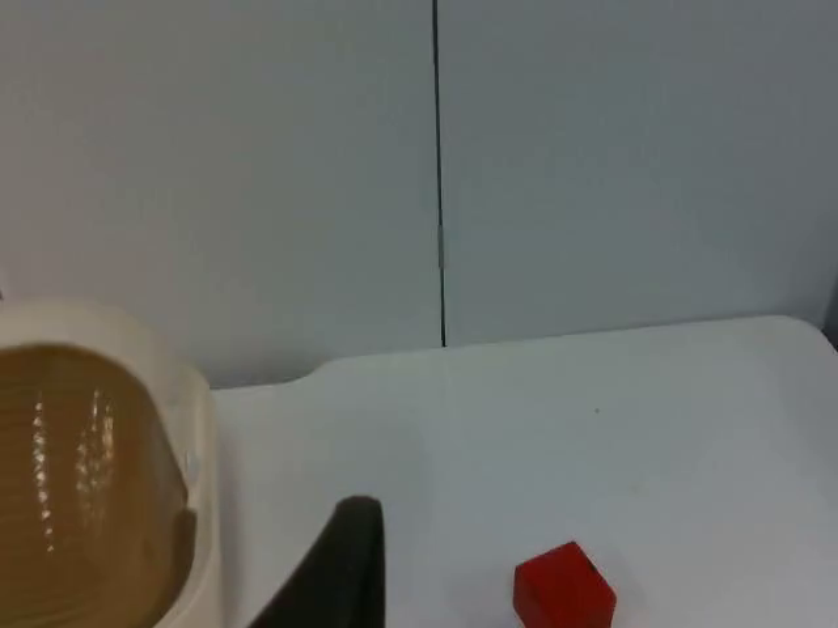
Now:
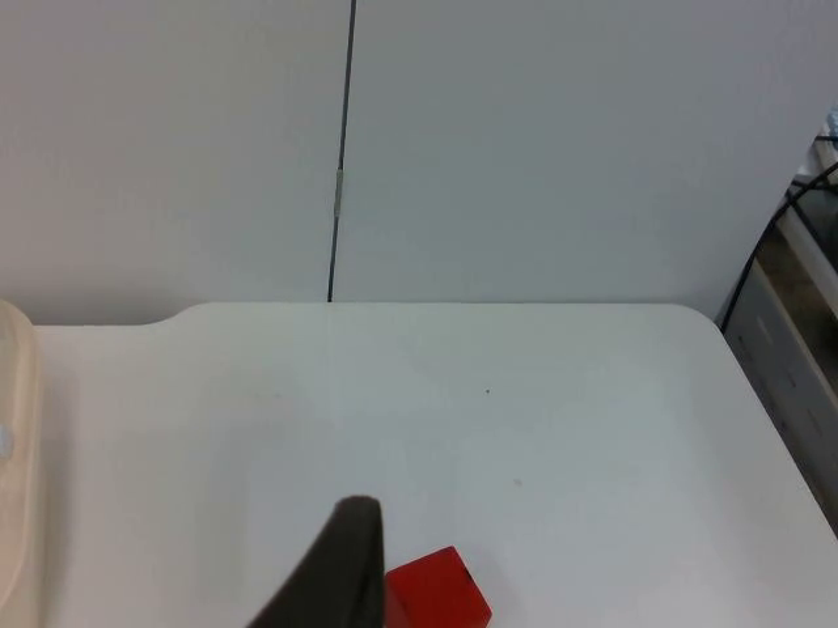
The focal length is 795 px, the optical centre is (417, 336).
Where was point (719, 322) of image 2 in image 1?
[823, 327]
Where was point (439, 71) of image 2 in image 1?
[516, 131]
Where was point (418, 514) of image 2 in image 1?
[542, 523]
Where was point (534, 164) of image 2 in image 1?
[614, 199]
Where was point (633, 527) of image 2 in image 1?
[751, 522]
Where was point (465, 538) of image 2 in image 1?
[588, 541]
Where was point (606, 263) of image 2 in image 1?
[700, 283]
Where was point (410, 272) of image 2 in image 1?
[513, 312]
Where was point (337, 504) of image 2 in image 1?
[467, 517]
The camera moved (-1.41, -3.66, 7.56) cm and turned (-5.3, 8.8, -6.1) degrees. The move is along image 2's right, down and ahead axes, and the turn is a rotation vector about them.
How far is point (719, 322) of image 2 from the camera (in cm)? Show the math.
In image 1: (823, 327)
Lens distortion: small
With the camera's turn undone = (823, 327) rotated by (5.3, -8.8, 6.1) degrees = (683, 291)
Parallax in x = 683 − 719 = -36 px
Pixels from centre = 683 − 417 = 266 px
Depth = (focal length × move right − pixels from centre × move ahead) ÷ parallax = (795 × (-1.41) − 266 × 7.56) ÷ (-36) = (-1120.95 − 2010.96) ÷ (-36) = -3131.91 ÷ (-36) = 87.0 cm
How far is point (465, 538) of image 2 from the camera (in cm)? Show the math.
In image 1: (588, 541)
Lens distortion: small
With the camera's turn undone = (588, 541) rotated by (5.3, -8.8, 6.1) degrees = (444, 471)
Parallax in y = 471 − 538 = -67 px
Pixels from centre = 471 − 336 = 135 px
Depth = (focal length × move down − pixels from centre × move ahead) ÷ parallax = (795 × (-3.66) − 135 × 7.56) ÷ (-67) = (-2909.7 − 1020.6) ÷ (-67) = -3930.3 ÷ (-67) = 58.7 cm
